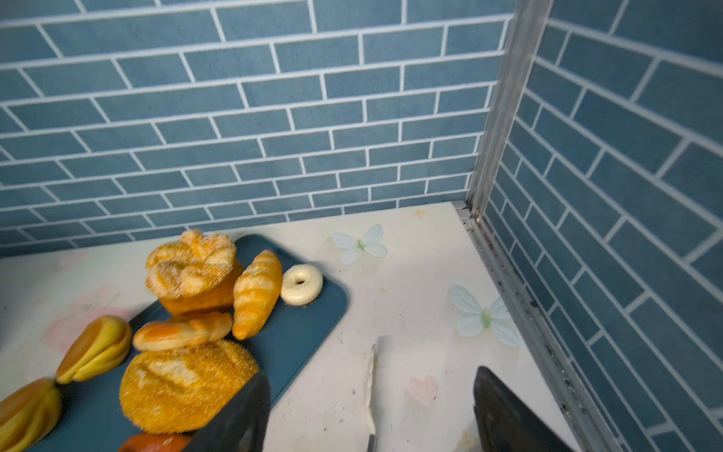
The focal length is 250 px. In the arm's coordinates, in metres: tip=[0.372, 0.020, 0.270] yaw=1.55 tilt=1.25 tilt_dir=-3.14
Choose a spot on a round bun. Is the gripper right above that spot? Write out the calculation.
Round bun: at (179, 385)
Where the gripper would land: below the picture
Gap right in the picture ≈ -0.226 m
Gap up in the picture ≈ 0.063 m
Picture right, in the arm's axes = (cos(yaw), sin(yaw)) = (cos(1.55), sin(1.55)) = (0.021, 1.000)
Picture up, in the arm's axes = (-sin(yaw), cos(yaw)) = (-1.000, 0.021)
Move = gap right * picture right + gap up * picture up = -0.226 * (0.021, 1.000) + 0.063 * (-1.000, 0.021) = (-0.068, -0.225) m
Target = tip + move = (0.372, 0.020) + (-0.068, -0.225) = (0.304, -0.205) m
Distance to move = sqrt((-0.068)^2 + (-0.225)^2) = 0.235 m
Lined up (within 0.02 m)? 0.235 >= 0.02, so no
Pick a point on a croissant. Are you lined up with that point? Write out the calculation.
Croissant: at (257, 287)
Where the gripper would land: below the picture
Gap right in the picture ≈ -0.170 m
Gap up in the picture ≈ 0.181 m
Picture right, in the arm's axes = (cos(yaw), sin(yaw)) = (cos(1.55), sin(1.55)) = (0.021, 1.000)
Picture up, in the arm's axes = (-sin(yaw), cos(yaw)) = (-1.000, 0.021)
Move = gap right * picture right + gap up * picture up = -0.170 * (0.021, 1.000) + 0.181 * (-1.000, 0.021) = (-0.185, -0.166) m
Target = tip + move = (0.372, 0.020) + (-0.185, -0.166) = (0.187, -0.146) m
Distance to move = sqrt((-0.185)^2 + (-0.166)^2) = 0.249 m
Lined up (within 0.02 m)? 0.249 >= 0.02, so no
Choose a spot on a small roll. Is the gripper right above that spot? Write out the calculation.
Small roll: at (194, 328)
Where the gripper would land: below the picture
Gap right in the picture ≈ -0.218 m
Gap up in the picture ≈ 0.113 m
Picture right, in the arm's axes = (cos(yaw), sin(yaw)) = (cos(1.55), sin(1.55)) = (0.021, 1.000)
Picture up, in the arm's axes = (-sin(yaw), cos(yaw)) = (-1.000, 0.021)
Move = gap right * picture right + gap up * picture up = -0.218 * (0.021, 1.000) + 0.113 * (-1.000, 0.021) = (-0.118, -0.216) m
Target = tip + move = (0.372, 0.020) + (-0.118, -0.216) = (0.254, -0.196) m
Distance to move = sqrt((-0.118)^2 + (-0.216)^2) = 0.246 m
Lined up (within 0.02 m)? 0.246 >= 0.02, so no
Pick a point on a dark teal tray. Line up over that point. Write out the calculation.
Dark teal tray: at (94, 427)
Where the gripper would land: below the picture
Gap right in the picture ≈ -0.356 m
Gap up in the picture ≈ 0.038 m
Picture right, in the arm's axes = (cos(yaw), sin(yaw)) = (cos(1.55), sin(1.55)) = (0.021, 1.000)
Picture up, in the arm's axes = (-sin(yaw), cos(yaw)) = (-1.000, 0.021)
Move = gap right * picture right + gap up * picture up = -0.356 * (0.021, 1.000) + 0.038 * (-1.000, 0.021) = (-0.045, -0.355) m
Target = tip + move = (0.372, 0.020) + (-0.045, -0.355) = (0.327, -0.335) m
Distance to move = sqrt((-0.045)^2 + (-0.355)^2) = 0.358 m
Lined up to begin with (within 0.02 m)? 0.358 >= 0.02, so no
